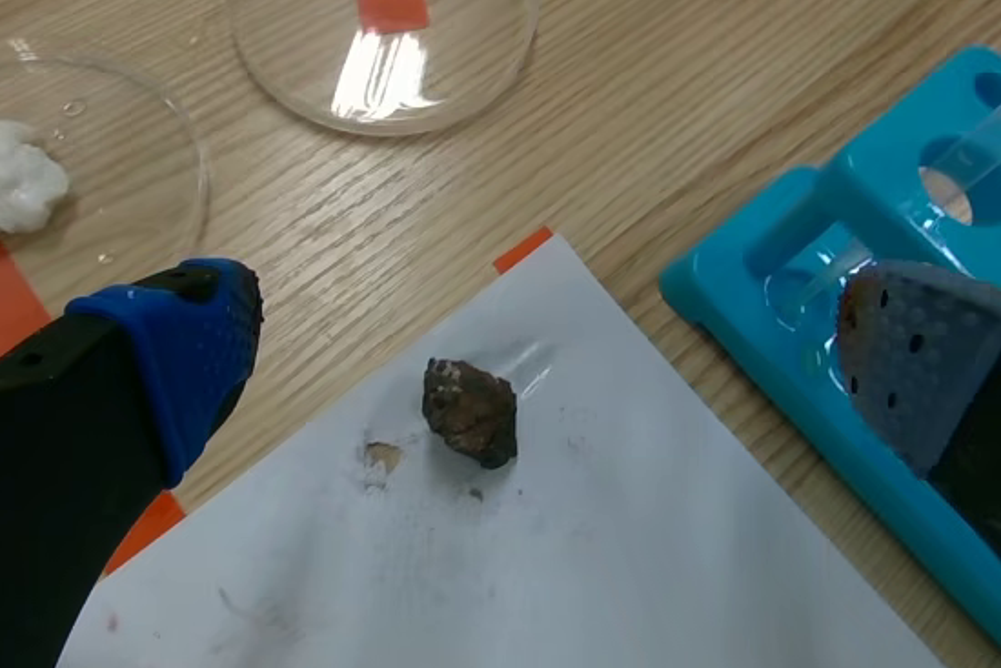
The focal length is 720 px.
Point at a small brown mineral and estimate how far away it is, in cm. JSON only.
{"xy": [472, 414], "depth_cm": 15.7}
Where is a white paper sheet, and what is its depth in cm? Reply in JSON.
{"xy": [626, 607], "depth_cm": 16.4}
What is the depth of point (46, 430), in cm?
7.1
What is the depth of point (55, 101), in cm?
19.7
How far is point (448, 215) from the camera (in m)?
0.196
